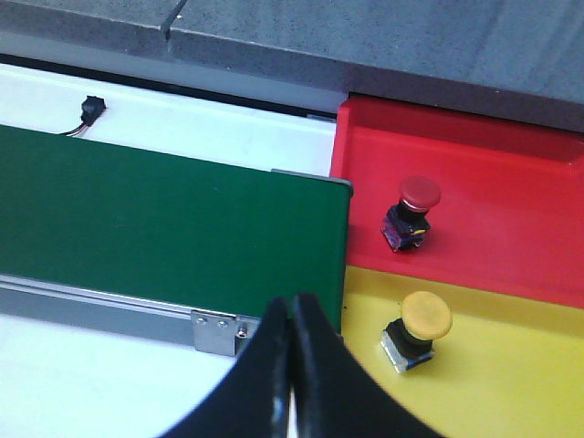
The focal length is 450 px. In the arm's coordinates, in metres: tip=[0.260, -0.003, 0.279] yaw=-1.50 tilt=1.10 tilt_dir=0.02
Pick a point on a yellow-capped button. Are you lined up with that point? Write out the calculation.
Yellow-capped button: pixel (420, 331)
Where the gripper would land, going straight down: below the picture
Error right in the picture ~ 0.108 m
Error up in the picture ~ 0.101 m
Picture right, in the arm's axes = (cos(yaw), sin(yaw)) = (cos(-1.50), sin(-1.50)) = (0.071, -0.997)
Picture up, in the arm's axes = (-sin(yaw), cos(yaw)) = (0.997, 0.071)
Move = error right * picture right + error up * picture up = 0.108 * (0.071, -0.997) + 0.101 * (0.997, 0.071) = (0.108, -0.101) m
Goal = tip + move = (0.260, -0.003) + (0.108, -0.101) = (0.368, -0.104) m
Distance to move = sqrt(0.108**2 + (-0.101)**2) = 0.148 m
Lined up (within 0.02 m)? 0.148 >= 0.02, so no
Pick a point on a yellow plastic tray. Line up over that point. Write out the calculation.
Yellow plastic tray: pixel (511, 383)
Where the gripper would land, going straight down: below the picture
Error right in the picture ~ 0.207 m
Error up in the picture ~ 0.094 m
Picture right, in the arm's axes = (cos(yaw), sin(yaw)) = (cos(-1.50), sin(-1.50)) = (0.071, -0.997)
Picture up, in the arm's axes = (-sin(yaw), cos(yaw)) = (0.997, 0.071)
Move = error right * picture right + error up * picture up = 0.207 * (0.071, -0.997) + 0.094 * (0.997, 0.071) = (0.108, -0.200) m
Goal = tip + move = (0.260, -0.003) + (0.108, -0.200) = (0.368, -0.203) m
Distance to move = sqrt(0.108**2 + (-0.200)**2) = 0.227 m
Lined up already (within 0.02 m)? 0.227 >= 0.02, so no
